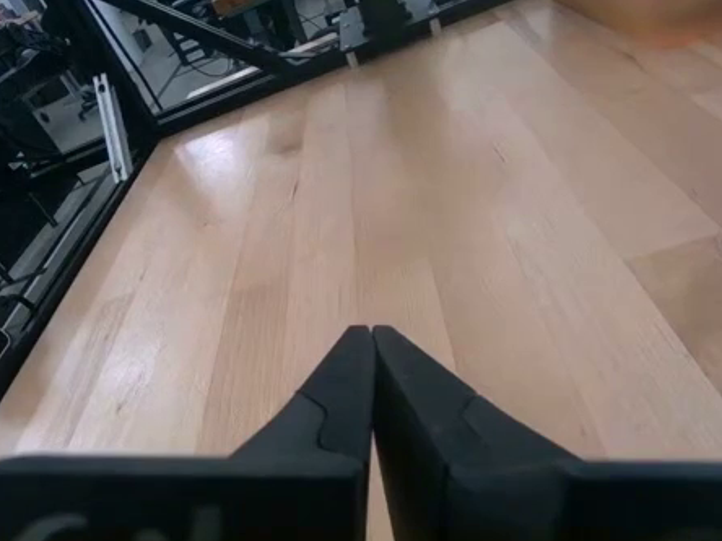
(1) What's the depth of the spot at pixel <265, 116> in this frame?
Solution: around 65.4 centimeters
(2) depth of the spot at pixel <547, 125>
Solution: around 39.9 centimeters
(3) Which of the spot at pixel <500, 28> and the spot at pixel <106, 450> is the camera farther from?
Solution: the spot at pixel <500, 28>
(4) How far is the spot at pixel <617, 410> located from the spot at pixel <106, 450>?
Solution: around 26.1 centimeters
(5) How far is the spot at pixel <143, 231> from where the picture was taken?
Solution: around 51.6 centimeters
